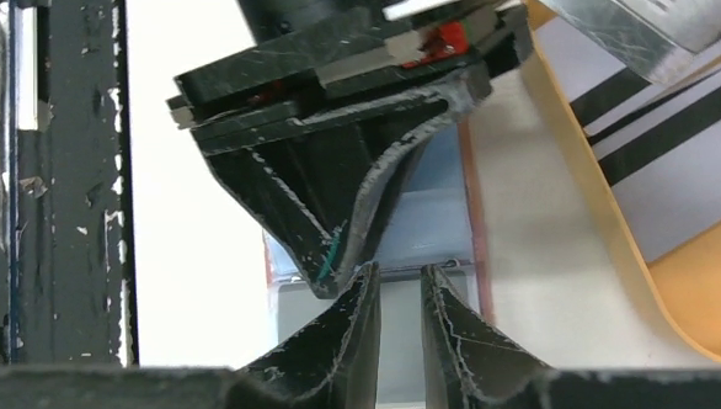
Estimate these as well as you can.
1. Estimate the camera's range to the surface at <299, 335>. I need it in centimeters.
~9.4 centimeters
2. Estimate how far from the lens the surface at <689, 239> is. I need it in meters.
~0.213 meters
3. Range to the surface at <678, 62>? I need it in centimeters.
~10.9 centimeters
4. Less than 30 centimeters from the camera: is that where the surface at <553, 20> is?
Yep
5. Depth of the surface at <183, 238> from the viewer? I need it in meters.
~0.272 meters
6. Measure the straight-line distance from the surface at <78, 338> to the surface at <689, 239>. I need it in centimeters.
~29.1 centimeters
